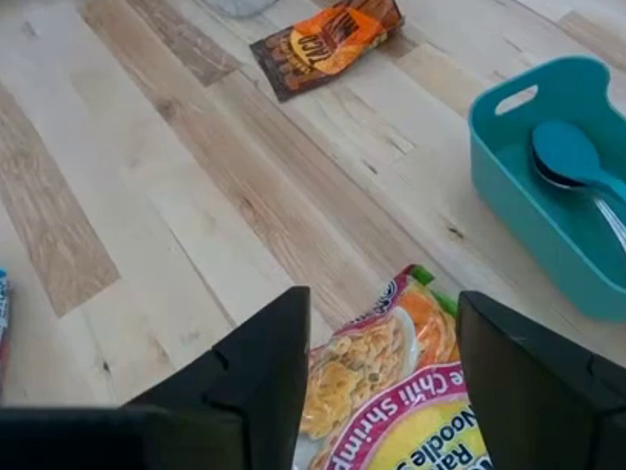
Is the surface at 172,208 farther from the camera than the surface at 100,389, or is it the other way around?
surface at 172,208
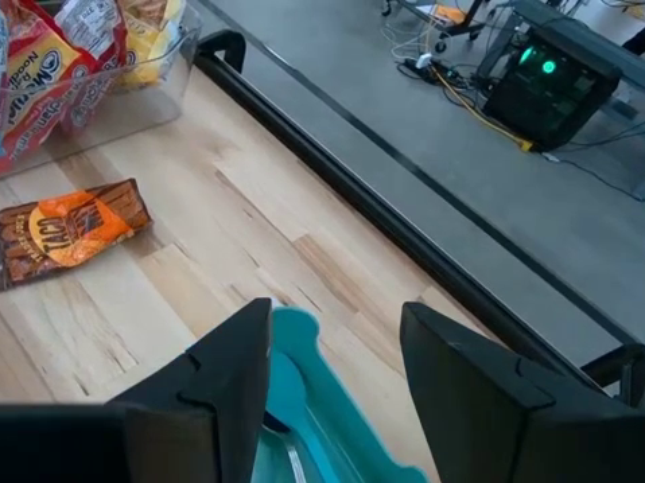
Is the surface at 583,225 farther from the camera than the surface at 206,171, or is it the other way around?
surface at 583,225
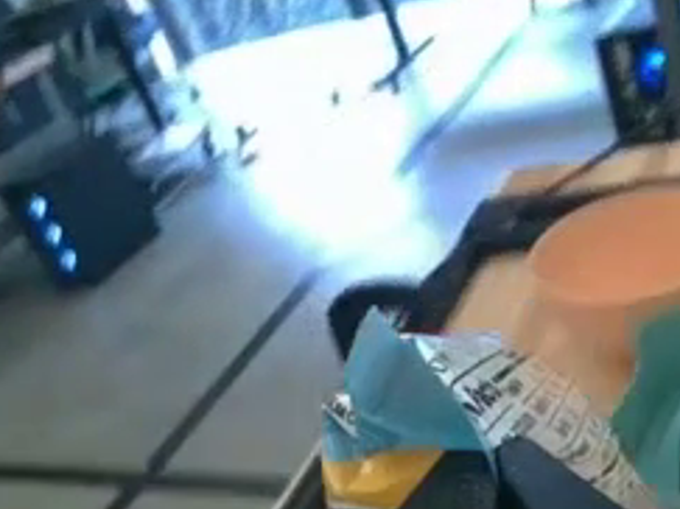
Is the surface at 591,185 farther from the camera than the surface at 54,300, or is it the other way around?
surface at 54,300
